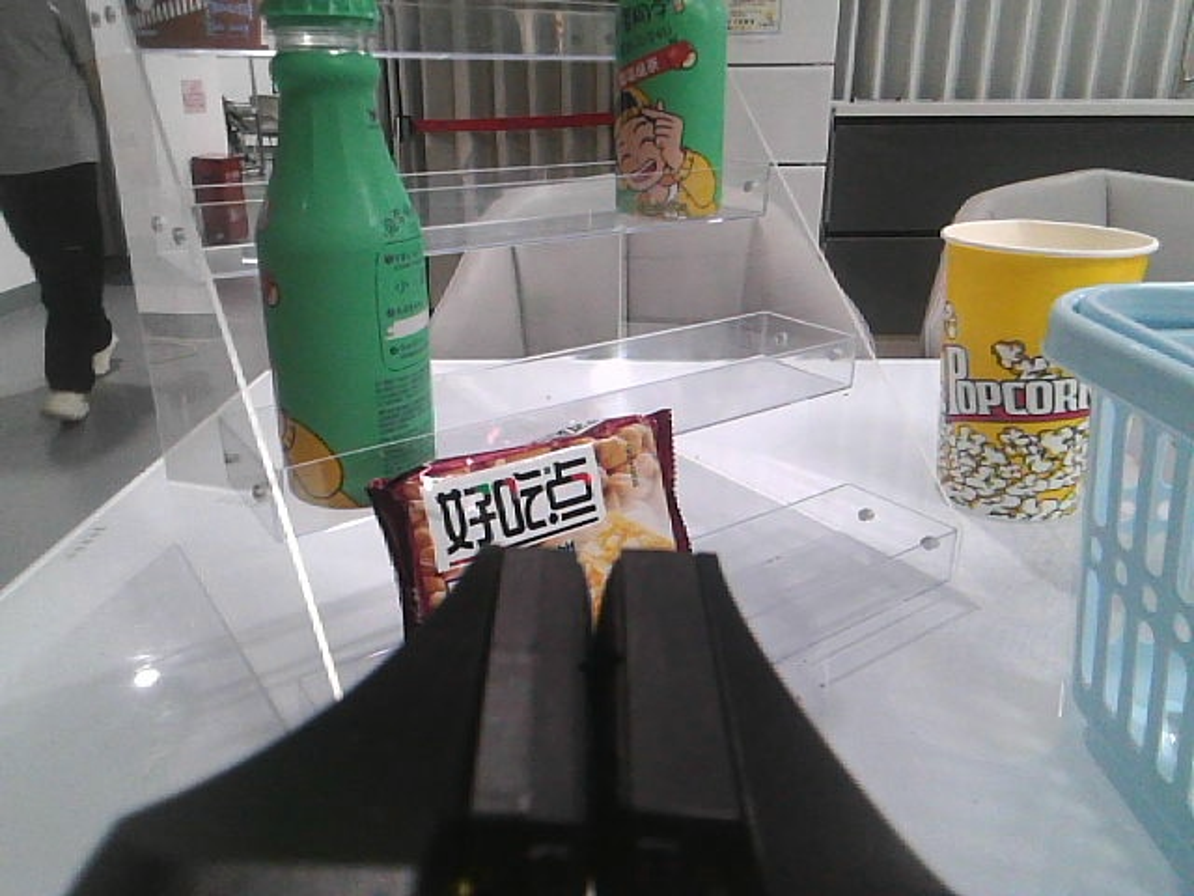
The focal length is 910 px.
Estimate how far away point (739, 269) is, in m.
1.08
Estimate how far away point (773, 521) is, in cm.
59.9
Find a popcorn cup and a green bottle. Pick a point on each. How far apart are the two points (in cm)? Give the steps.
Popcorn cup: at (1017, 374), depth ≈ 56.0 cm
Green bottle: at (346, 262), depth ≈ 35.3 cm
Offset in the image plane ≈ 35.4 cm
Depth offset = 56.0 − 35.3 = 20.7 cm
Straight-line distance = √(offset in the image plane² + depth offset²) = √(35.4² + 20.7²) = 41.0 cm
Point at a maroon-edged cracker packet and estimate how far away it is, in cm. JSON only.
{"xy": [532, 525], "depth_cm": 37.3}
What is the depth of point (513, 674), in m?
0.09
